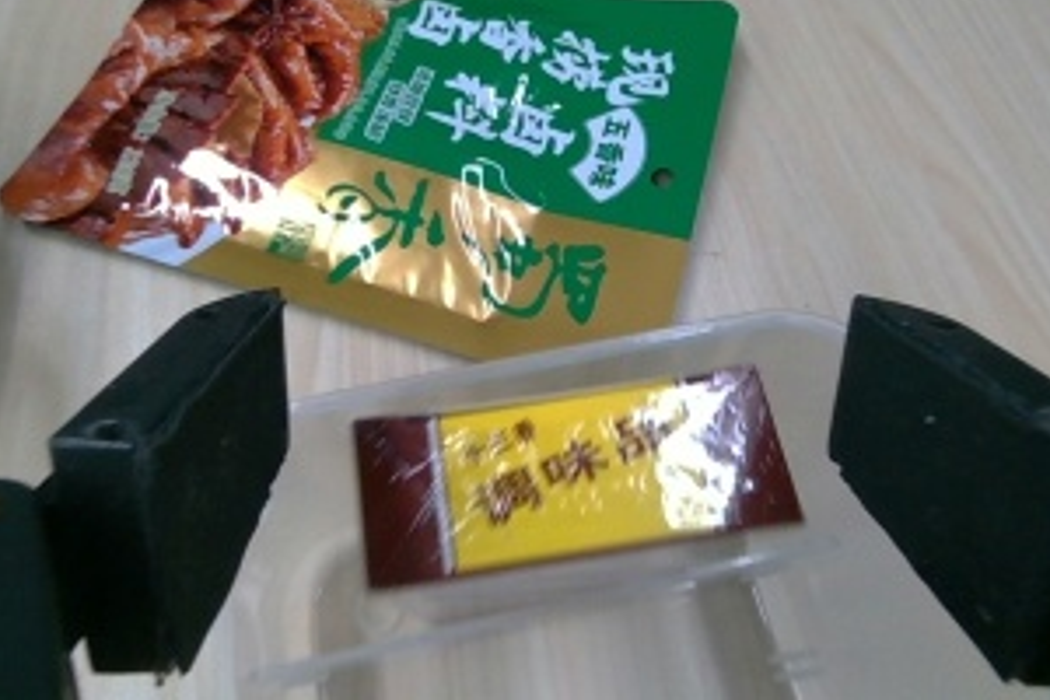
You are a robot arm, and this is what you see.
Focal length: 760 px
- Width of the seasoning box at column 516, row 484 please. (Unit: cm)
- around 2.1 centimetres
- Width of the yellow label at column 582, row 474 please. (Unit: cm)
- around 2.1 centimetres
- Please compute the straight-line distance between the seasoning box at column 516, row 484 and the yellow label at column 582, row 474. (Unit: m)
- around 0.009 metres
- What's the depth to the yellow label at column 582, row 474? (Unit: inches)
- around 4.0 inches
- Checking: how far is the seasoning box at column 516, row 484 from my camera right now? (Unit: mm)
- around 102 millimetres
